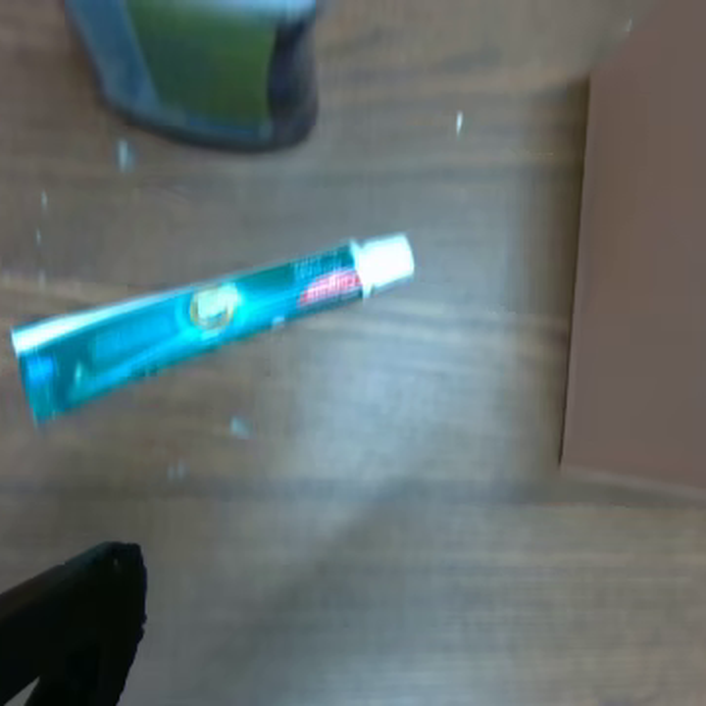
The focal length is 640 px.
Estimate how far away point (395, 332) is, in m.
0.264
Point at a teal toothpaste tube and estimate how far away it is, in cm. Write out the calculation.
Pixel: (85, 352)
Edge pixels: (22, 376), (411, 247)
Span in pixels = √((411 − 22)² + (376 − 247)²) = 410 px
Physical span ≈ 14.7 cm
Distance = focal length × physical span ÷ span in pixels = 640 × 14.7 ÷ 410 = 22.9 cm
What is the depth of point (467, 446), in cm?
26.7
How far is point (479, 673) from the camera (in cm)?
26.0
